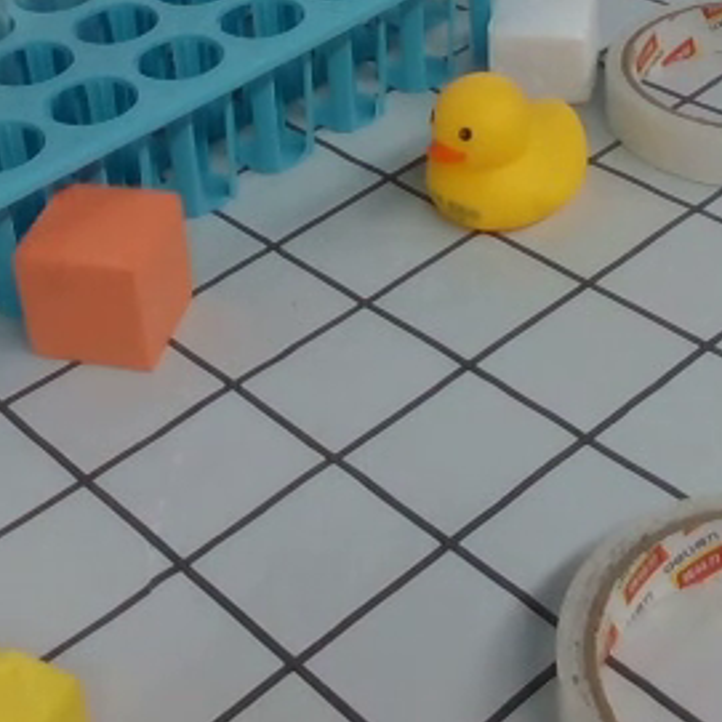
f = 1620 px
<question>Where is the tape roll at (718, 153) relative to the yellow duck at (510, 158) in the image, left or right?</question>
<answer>right</answer>
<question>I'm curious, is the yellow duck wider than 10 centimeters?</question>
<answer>No.</answer>
